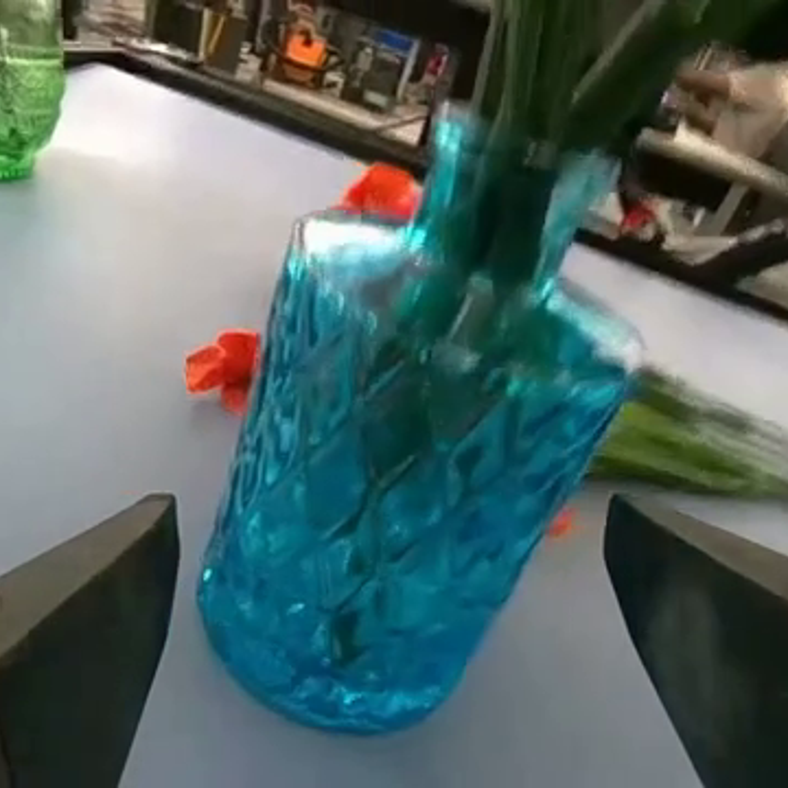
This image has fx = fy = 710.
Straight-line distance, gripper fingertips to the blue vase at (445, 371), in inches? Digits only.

1.0

